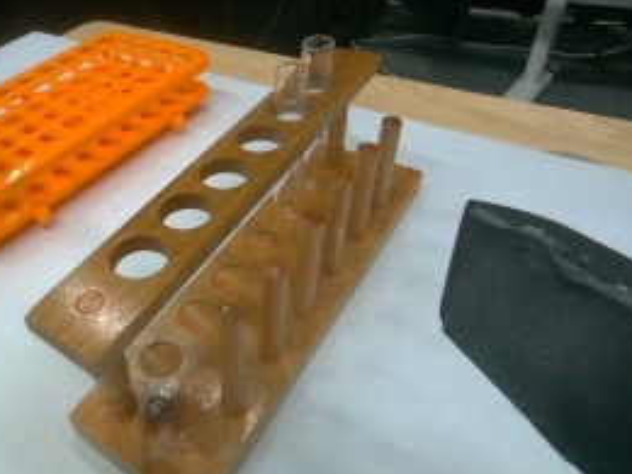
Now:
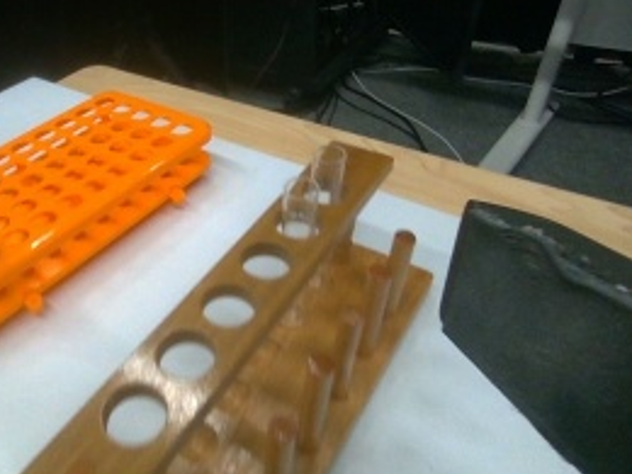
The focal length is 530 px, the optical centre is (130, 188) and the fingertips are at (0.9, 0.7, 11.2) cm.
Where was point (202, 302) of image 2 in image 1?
[200, 175]
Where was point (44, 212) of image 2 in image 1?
[49, 134]
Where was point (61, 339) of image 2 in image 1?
[69, 248]
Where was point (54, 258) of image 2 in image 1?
[60, 176]
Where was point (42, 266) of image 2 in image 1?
[48, 182]
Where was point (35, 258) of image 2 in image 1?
[40, 173]
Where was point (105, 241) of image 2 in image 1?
[108, 161]
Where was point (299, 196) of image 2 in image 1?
[289, 86]
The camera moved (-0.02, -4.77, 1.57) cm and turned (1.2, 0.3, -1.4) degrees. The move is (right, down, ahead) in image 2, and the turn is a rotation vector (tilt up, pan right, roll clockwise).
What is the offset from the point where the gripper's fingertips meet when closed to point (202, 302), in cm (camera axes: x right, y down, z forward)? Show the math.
In image 1: (200, 175)
Lens distortion: small
Corrected for the turn = (200, 175) rotated by (-1.2, -0.3, 1.4) degrees = (197, 188)
Parallax in y = 188 - 302 = -114 px
Pixels from centre = 188 - 188 = 0 px
Depth = (focal length · move down - pixels from centre · move ahead) / parallax = (530 · (-4.77) - 0 · 1.57) / (-114) = (-2528.1 - 0) / (-114) = -2528.1 / (-114) = 22.2 cm
Right of the camera = (x - centre x) · depth / focal length = (202 - 130) · 22.2 / 530 = 3.0 cm
Down from the camera = (y - centre y) · depth / focal length = (302 - 188) · 22.2 / 530 = 4.8 cm
From the fingertips = (right, down, depth) - fingertips = (3.0, 4.8, 22.2) - (0.9, 0.7, 11.2) = (2.1, 4.1, 11.0) cm
Would closing now pinch that exact spot? no
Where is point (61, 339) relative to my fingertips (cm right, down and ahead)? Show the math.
In image 1: (69, 248)
Lens distortion: small
Corrected for the turn = (69, 248) rotated by (-1.2, -0.3, 1.4) degrees = (64, 258)
Parallax in y = 258 - 339 = -81 px
Pixels from centre = 258 - 188 = 70 px
Depth = (focal length · move down - pixels from centre · move ahead) / parallax = (530 · (-4.77) - 70 · 1.57) / (-81) = (-2528.1 - 109.9) / (-81) = -2638 / (-81) = 32.6 cm
Right of the camera = (x - centre x) · depth / focal length = (61 - 130) · 32.6 / 530 = -4.2 cm
Down from the camera = (y - centre y) · depth / focal length = (339 - 188) · 32.6 / 530 = 9.3 cm
From the fingertips = (right, down, depth) - fingertips = (-4.2, 9.3, 32.6) - (0.9, 0.7, 11.2) = (-5.1, 8.6, 21.4) cm
Would closing now pinch that exact spot? no
